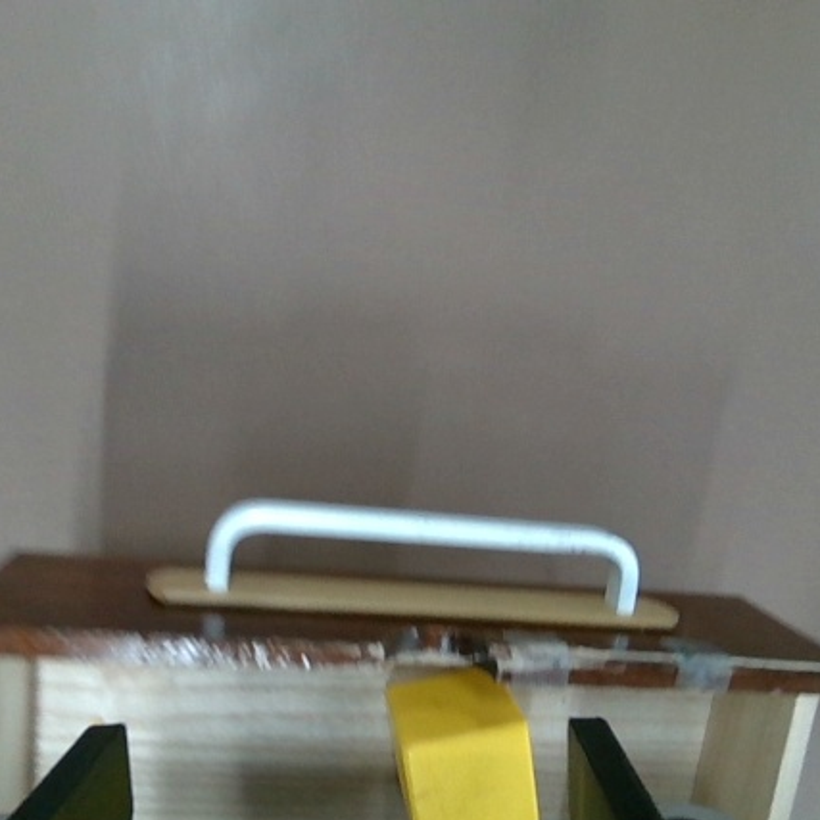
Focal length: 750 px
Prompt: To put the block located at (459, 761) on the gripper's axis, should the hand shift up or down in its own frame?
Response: down

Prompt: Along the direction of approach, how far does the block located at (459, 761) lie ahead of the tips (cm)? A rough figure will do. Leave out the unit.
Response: 9

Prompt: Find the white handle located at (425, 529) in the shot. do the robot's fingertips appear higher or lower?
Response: Lower

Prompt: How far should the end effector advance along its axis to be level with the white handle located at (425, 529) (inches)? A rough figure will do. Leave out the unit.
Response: 4

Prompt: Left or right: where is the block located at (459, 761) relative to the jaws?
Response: right

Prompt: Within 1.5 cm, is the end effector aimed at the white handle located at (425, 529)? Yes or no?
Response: No

